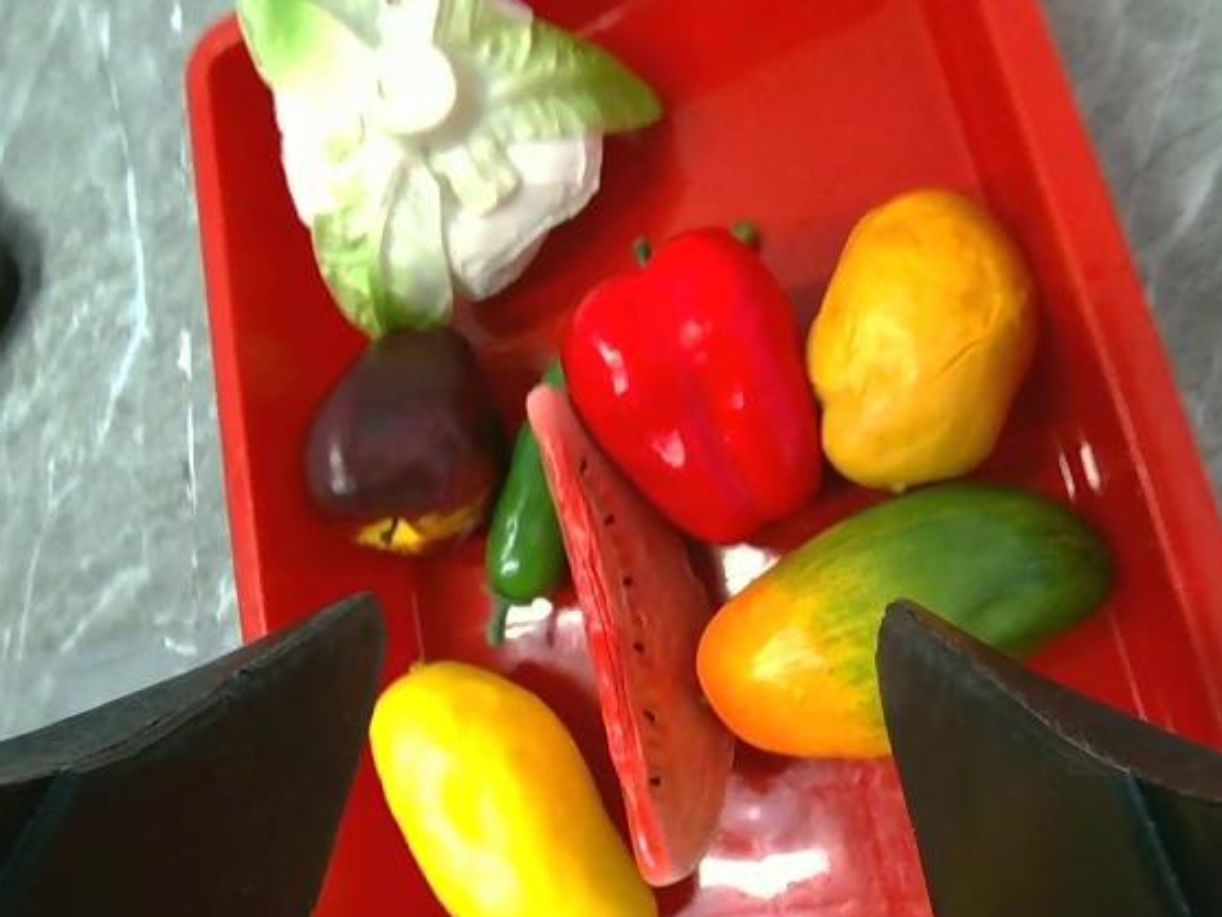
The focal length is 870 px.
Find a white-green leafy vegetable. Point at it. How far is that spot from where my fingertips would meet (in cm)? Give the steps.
Where the fingertips would meet: pixel (623, 617), depth ≈ 14.9 cm
White-green leafy vegetable: pixel (445, 119), depth ≈ 28.8 cm
Ahead = object depth - fingertip depth = 28.8 - 14.9 = 13.9 cm
Right of the fingertips ≈ -6.5 cm
Down from the fingertips ≈ -14.9 cm
Total distance = √(ahead² + right² + down²) = √(13.9² + (-6.5)² + (-14.9)²) = 21.4 cm
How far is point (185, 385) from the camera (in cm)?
43.9
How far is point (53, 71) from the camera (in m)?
0.512
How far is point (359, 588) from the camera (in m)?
0.338
